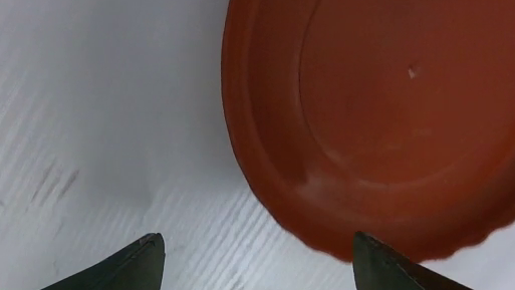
[request] The plate at <397, 96> lands on which side, left or right, if the image is flipped side-to-side?
[reply] left
[request] Which half of a mirrored copy of this photo contains the part of the plate at <397, 96>, left or right?
[reply] left
